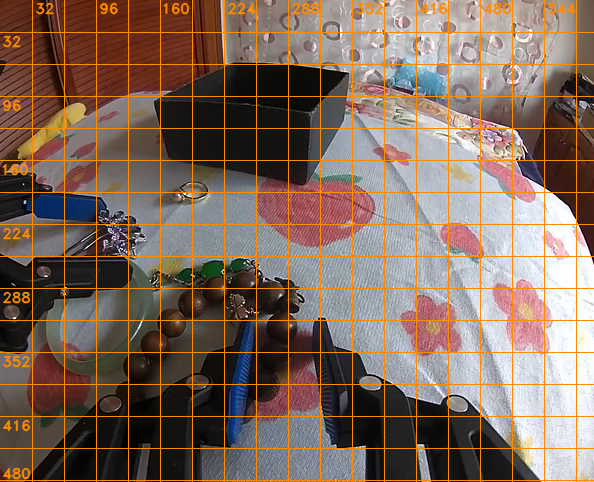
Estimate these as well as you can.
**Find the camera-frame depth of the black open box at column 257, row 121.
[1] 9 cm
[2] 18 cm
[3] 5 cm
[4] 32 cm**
[2] 18 cm

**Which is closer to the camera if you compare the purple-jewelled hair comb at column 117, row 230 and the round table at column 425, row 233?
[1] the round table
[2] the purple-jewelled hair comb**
[2] the purple-jewelled hair comb

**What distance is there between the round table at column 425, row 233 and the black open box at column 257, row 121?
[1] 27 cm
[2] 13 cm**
[2] 13 cm

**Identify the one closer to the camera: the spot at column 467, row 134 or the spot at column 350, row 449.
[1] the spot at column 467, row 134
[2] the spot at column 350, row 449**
[2] the spot at column 350, row 449

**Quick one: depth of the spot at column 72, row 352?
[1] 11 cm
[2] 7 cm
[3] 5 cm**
[1] 11 cm

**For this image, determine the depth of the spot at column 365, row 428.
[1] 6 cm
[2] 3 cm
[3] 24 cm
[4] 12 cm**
[1] 6 cm

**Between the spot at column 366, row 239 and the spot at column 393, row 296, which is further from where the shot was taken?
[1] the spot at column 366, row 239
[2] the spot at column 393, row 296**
[1] the spot at column 366, row 239

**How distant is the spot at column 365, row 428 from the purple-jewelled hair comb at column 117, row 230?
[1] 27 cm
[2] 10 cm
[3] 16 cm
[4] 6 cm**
[3] 16 cm

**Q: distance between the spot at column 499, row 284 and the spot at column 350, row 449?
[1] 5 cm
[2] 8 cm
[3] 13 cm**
[3] 13 cm

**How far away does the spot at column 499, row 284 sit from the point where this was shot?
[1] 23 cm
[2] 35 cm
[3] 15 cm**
[3] 15 cm

